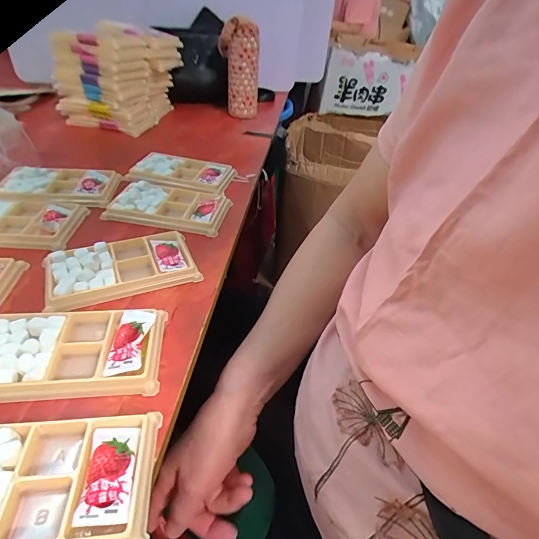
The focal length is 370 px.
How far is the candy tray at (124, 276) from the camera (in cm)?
35.9
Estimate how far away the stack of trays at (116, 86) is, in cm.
66.8
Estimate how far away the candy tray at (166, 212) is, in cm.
45.2
